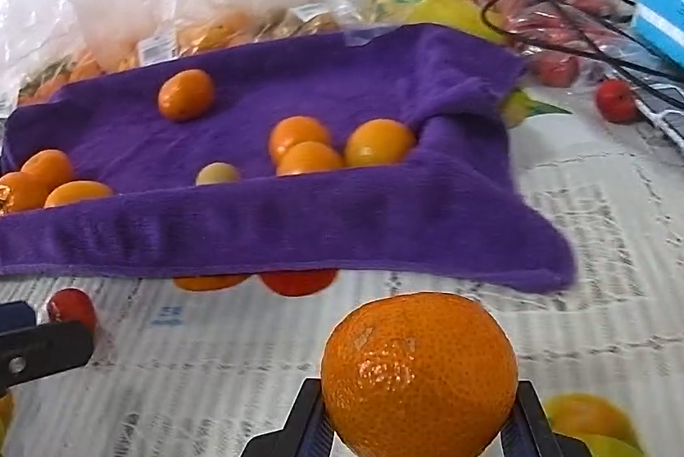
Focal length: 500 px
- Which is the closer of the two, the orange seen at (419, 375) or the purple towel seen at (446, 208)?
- The orange sits closer.
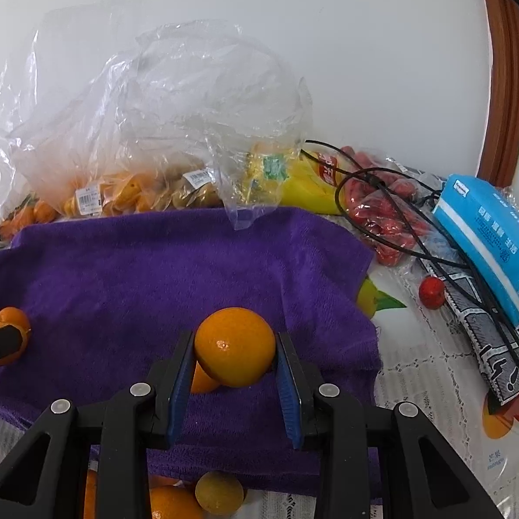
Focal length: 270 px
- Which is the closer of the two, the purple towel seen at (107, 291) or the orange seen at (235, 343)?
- The orange sits closer.
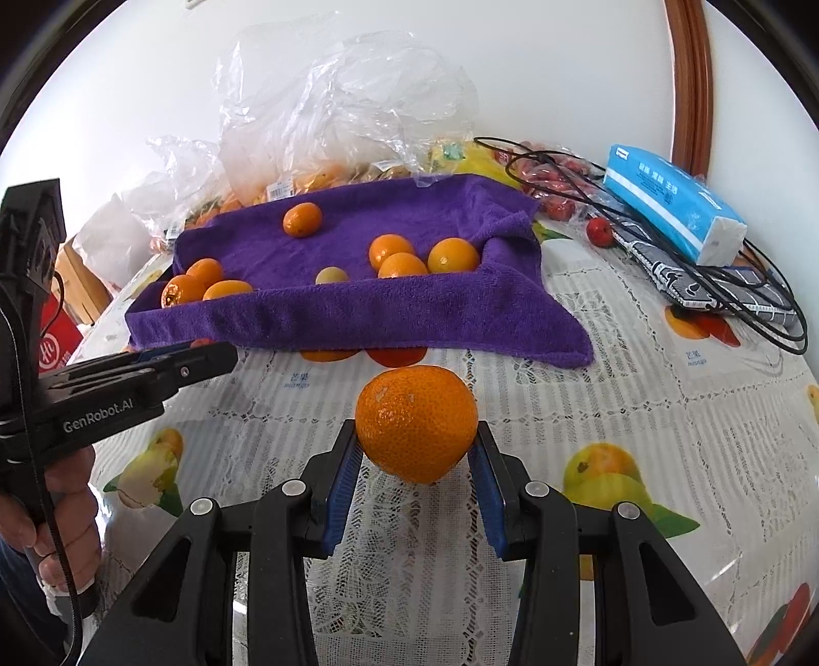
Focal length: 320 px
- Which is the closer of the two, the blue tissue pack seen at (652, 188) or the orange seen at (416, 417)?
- The orange sits closer.
